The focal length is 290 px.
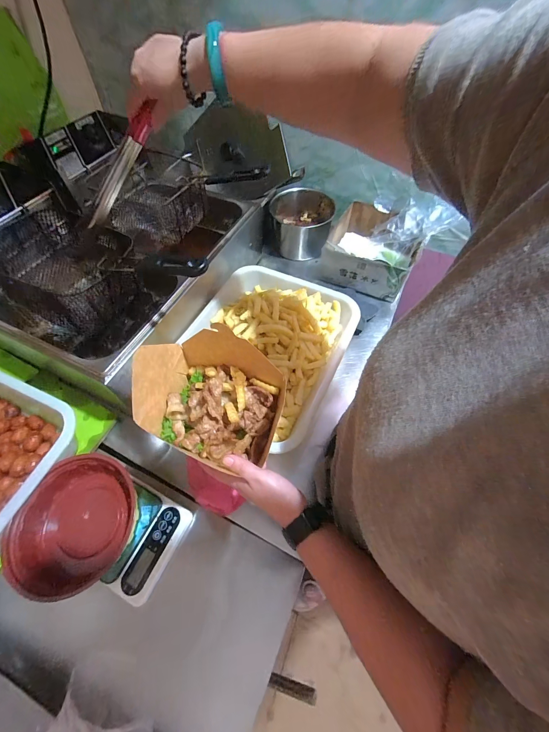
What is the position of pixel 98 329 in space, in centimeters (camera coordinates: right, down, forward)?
(-36.2, -7.5, 57.2)

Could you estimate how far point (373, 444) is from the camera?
240mm

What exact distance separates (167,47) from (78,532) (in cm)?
66.0

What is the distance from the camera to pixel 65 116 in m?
0.776

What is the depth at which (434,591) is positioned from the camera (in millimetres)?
171

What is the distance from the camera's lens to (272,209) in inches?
33.91

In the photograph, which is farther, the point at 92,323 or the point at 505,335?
the point at 92,323

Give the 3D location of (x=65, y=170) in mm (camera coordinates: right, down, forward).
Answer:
(-434, -403, 573)

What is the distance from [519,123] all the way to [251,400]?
370mm

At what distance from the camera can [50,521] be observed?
414 mm

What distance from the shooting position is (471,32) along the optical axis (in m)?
0.214

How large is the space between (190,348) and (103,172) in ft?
1.546

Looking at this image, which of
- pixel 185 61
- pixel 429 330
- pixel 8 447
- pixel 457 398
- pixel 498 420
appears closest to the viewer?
pixel 498 420

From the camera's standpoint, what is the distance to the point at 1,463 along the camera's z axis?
1.508 feet

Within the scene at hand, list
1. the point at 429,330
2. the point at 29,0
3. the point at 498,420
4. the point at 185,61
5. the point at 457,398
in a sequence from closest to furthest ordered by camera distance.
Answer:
the point at 498,420
the point at 457,398
the point at 429,330
the point at 185,61
the point at 29,0

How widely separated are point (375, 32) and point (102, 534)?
67.3cm

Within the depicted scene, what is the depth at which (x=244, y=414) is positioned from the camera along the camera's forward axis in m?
0.412

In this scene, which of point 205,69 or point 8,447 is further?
point 8,447

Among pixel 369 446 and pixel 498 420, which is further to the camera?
pixel 369 446

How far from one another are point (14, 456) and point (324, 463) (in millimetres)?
525

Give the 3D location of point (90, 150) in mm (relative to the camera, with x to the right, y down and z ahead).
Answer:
(-410, -479, 619)

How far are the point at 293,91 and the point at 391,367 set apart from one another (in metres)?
0.317

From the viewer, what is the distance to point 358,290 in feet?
2.408
